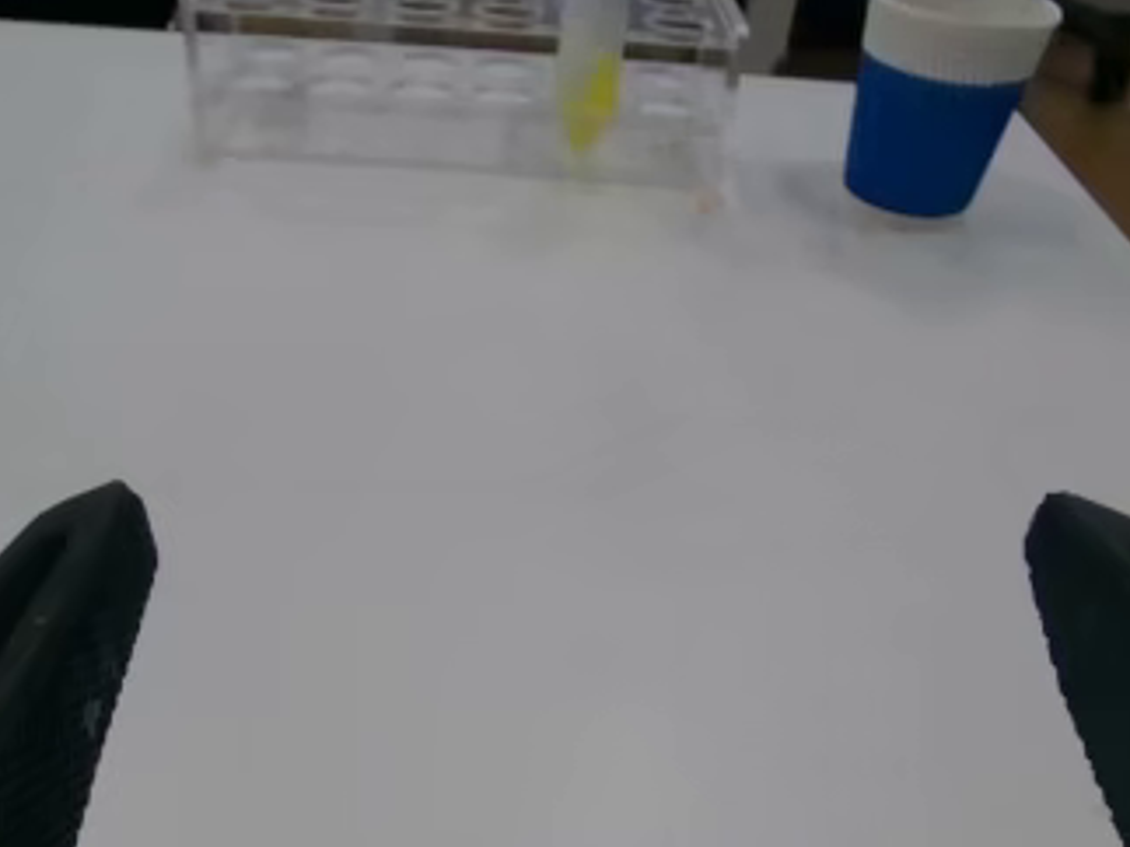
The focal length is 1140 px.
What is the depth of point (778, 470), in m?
0.375
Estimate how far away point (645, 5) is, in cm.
52.6
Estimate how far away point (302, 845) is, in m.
0.260
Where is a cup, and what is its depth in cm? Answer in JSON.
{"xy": [953, 26], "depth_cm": 45.2}
